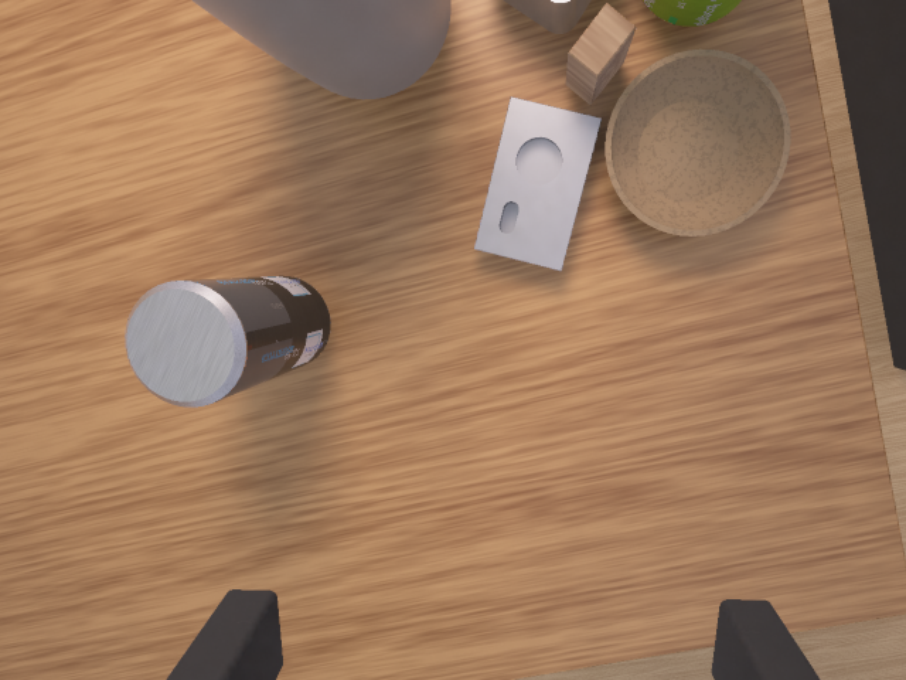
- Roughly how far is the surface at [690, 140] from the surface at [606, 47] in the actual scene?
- 8.8 centimeters
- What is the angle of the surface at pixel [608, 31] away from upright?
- 90°
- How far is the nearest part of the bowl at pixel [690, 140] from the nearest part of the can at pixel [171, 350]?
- 20.8 centimeters
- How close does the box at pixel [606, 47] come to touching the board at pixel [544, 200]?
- 1.0 centimeters
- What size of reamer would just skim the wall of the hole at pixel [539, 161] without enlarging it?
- 2.9 centimeters
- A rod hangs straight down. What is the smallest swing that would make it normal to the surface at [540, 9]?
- 90°
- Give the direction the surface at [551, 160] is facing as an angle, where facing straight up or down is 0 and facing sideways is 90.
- 0°
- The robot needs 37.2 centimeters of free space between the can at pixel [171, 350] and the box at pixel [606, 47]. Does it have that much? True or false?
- false
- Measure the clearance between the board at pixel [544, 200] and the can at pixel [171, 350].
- 11.3 centimeters
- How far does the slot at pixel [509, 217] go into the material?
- 1.1 centimeters
